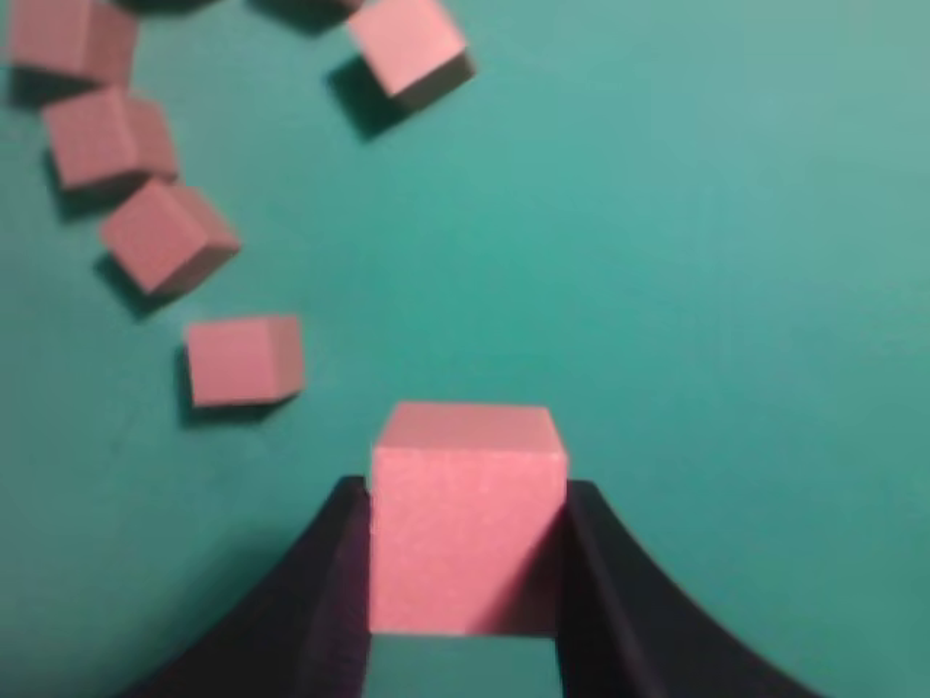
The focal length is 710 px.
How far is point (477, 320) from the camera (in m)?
0.269
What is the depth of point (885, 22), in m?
0.247
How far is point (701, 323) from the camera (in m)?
0.260
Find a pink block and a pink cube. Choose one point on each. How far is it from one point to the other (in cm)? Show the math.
Pink block: pixel (470, 479), depth ≈ 10.7 cm
Pink cube: pixel (166, 236), depth ≈ 24.9 cm
Gap in the image plane ≈ 11.8 cm
Depth gap = 24.9 - 10.7 = 14.2 cm
Distance = √(gap in the image plane² + depth gap²) = √(11.8² + 14.2²) = 18.5 cm
